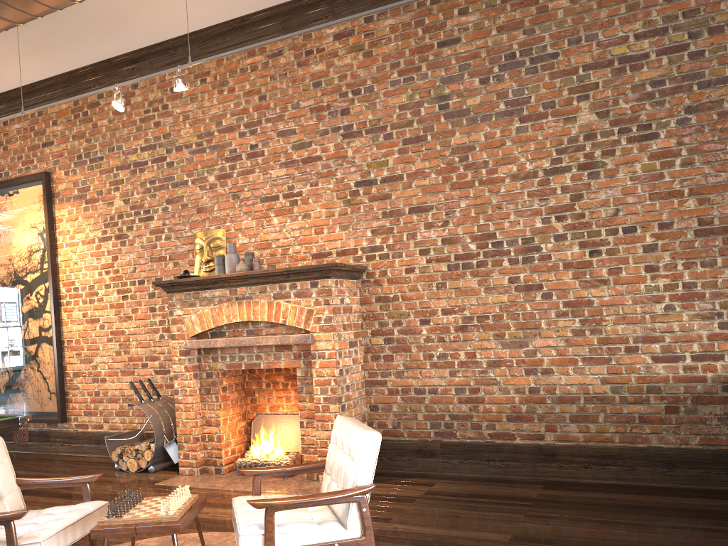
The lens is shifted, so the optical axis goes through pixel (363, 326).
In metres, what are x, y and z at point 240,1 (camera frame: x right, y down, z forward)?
(-1.13, -2.99, 5.80)

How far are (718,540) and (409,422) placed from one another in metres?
2.63

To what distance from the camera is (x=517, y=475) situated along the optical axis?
5.27 m

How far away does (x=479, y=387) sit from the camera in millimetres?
5401

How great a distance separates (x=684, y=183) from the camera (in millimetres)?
4681

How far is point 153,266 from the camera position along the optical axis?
691cm

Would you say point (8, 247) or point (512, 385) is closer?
point (512, 385)

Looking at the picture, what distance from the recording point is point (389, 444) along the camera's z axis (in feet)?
18.9

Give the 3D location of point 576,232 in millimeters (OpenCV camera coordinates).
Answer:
(1690, -755, 5022)

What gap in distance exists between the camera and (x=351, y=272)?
5638mm

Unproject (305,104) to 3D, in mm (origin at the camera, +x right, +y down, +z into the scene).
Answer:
(-561, -2130, 6028)

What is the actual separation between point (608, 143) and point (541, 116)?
574mm

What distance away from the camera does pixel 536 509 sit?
14.6 feet

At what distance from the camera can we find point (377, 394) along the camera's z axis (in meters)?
5.81

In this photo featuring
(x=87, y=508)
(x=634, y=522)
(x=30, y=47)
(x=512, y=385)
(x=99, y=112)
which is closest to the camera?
(x=87, y=508)

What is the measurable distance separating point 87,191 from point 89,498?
15.4 feet

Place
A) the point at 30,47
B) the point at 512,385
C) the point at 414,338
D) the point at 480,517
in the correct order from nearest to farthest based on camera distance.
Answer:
the point at 480,517 → the point at 512,385 → the point at 414,338 → the point at 30,47

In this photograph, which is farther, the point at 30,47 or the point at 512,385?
the point at 30,47

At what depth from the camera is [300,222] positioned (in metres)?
6.10

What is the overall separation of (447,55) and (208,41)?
255 centimetres

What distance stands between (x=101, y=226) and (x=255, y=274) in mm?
2719

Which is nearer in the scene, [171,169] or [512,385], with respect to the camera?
[512,385]

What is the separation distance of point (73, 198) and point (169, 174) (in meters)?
1.47
